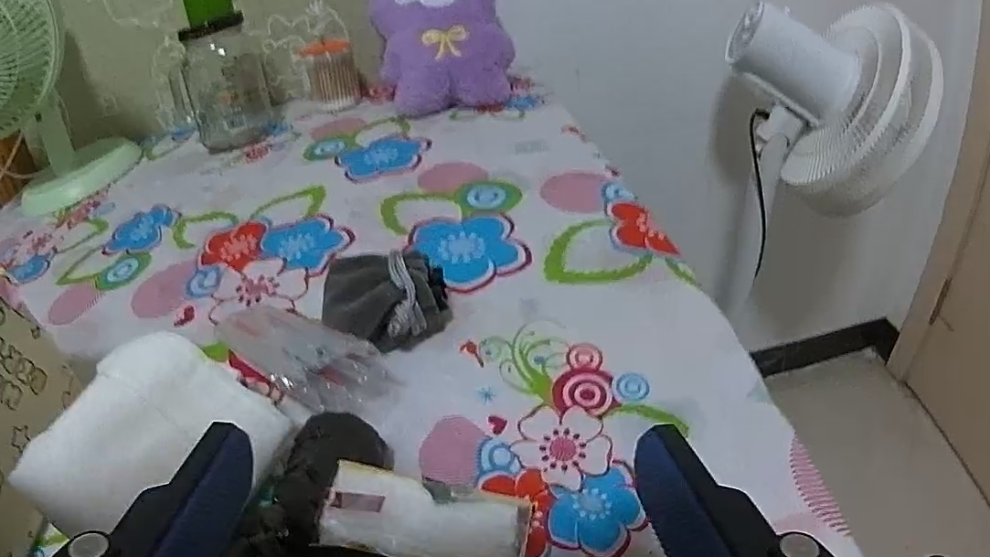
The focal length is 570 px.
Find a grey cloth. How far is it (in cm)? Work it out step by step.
Pixel: (388, 303)
Edges: (322, 307), (445, 296)
Size in pixels = √((445 − 322)² + (307 − 296)²) = 123 px
Physical size ≈ 5.9 cm
Distance from the camera = focal length × physical size / size in pixels = 570 × 5.9 / 123 = 27.3 cm
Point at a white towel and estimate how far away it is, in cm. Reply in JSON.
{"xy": [154, 398], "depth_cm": 17.6}
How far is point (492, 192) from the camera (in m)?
0.40
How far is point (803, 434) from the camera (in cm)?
97.6
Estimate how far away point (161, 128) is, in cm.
67.8
